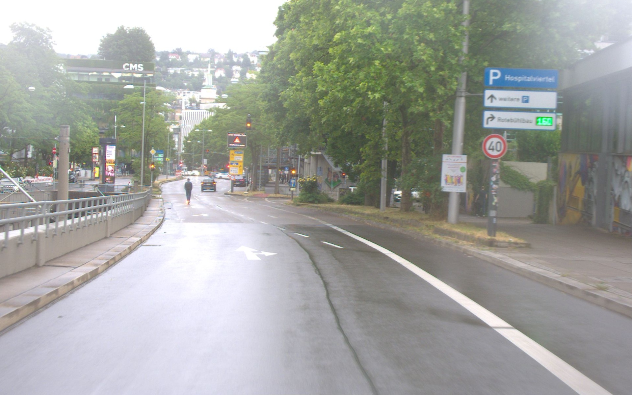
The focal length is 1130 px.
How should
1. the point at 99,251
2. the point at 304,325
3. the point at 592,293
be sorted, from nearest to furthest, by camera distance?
the point at 304,325
the point at 592,293
the point at 99,251

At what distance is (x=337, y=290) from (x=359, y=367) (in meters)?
6.71

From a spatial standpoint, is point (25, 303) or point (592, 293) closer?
point (25, 303)

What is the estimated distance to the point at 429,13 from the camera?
33047 mm

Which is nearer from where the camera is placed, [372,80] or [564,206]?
[372,80]

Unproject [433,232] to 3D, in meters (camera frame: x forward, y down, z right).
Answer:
(32.98, 1.13, 3.48)

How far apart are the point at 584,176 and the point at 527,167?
23386 millimetres

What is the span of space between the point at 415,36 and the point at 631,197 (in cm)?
840

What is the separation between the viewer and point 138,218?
35.6 m

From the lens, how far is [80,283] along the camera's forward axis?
51.2 ft

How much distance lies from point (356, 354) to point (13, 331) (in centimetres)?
360

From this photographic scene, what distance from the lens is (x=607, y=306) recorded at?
14.6m

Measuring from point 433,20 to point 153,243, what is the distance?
11428mm

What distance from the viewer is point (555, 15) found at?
112ft

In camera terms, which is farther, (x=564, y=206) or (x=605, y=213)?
(x=564, y=206)

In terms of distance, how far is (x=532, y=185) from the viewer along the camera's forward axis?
67040 mm

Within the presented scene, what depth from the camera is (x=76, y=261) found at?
19.1 metres

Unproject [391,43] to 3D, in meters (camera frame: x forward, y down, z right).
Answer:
(35.58, -4.69, 2.44)

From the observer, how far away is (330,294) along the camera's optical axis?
617 inches

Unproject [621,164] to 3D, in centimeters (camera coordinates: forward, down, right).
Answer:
(3860, -98, 1054)

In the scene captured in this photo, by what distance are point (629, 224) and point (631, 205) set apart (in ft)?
2.13

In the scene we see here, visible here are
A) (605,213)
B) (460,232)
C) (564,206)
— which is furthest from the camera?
(564,206)

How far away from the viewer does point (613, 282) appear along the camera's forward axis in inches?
665
